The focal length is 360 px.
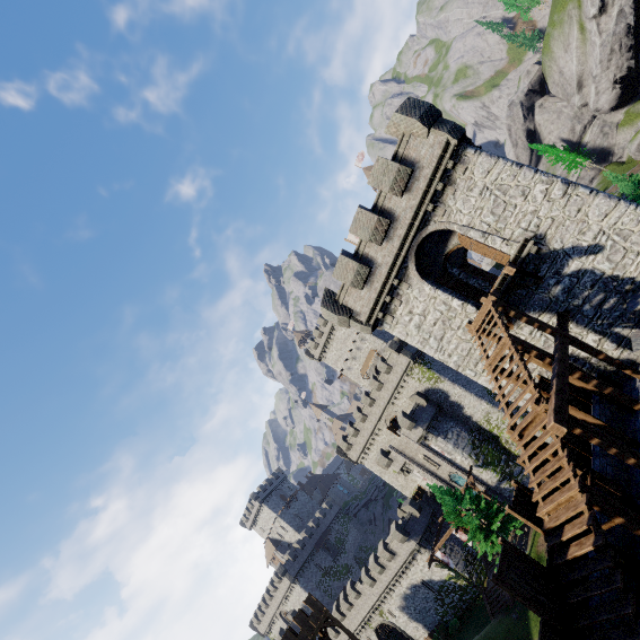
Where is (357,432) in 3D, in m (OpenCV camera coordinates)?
(5.86, 16.81, 53.81)

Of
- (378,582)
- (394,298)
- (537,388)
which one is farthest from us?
(378,582)

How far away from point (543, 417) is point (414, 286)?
9688mm

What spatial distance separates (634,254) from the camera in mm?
13912

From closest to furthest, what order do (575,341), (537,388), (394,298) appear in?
(537,388), (575,341), (394,298)

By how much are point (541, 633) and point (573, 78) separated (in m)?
79.4

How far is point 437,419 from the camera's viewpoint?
45.5 m

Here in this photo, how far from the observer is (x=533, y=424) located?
34.7 feet

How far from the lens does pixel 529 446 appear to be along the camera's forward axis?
10.5 meters

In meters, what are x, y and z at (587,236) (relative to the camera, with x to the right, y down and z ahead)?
(11.15, -3.48, 14.55)

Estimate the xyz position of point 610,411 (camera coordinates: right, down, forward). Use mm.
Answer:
(11249, 3507, 13500)

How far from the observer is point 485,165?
51.9ft

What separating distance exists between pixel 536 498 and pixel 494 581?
2563mm

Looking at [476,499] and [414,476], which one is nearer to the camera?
[476,499]

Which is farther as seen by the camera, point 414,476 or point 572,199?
point 414,476

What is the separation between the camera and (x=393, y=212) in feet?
58.5

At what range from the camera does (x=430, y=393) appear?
156ft

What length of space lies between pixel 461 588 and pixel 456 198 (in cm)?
4774

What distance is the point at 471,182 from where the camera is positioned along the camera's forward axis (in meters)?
16.2

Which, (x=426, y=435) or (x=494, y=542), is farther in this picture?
(x=426, y=435)

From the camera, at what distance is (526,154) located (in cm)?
7255

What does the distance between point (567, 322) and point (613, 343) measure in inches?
102

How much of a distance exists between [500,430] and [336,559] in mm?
48975
